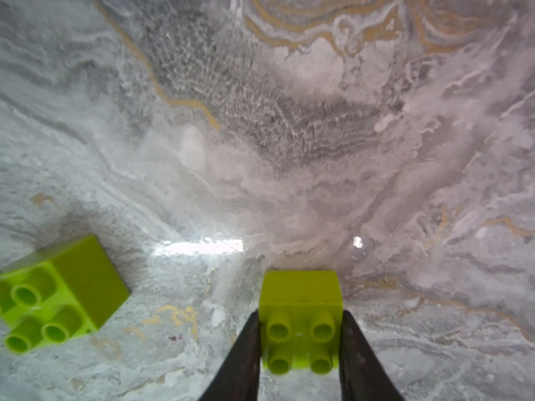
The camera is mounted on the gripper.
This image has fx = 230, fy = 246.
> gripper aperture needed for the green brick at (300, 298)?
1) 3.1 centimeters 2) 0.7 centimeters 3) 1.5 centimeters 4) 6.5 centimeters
1) 3.1 centimeters
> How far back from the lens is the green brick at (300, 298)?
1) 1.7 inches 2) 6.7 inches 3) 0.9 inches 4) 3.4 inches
4) 3.4 inches
